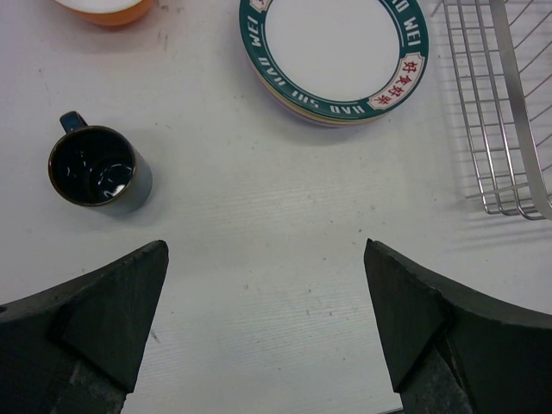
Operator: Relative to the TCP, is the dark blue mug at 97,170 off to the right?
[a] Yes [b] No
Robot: b
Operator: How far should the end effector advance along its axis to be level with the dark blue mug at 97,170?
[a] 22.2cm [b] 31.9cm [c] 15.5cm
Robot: c
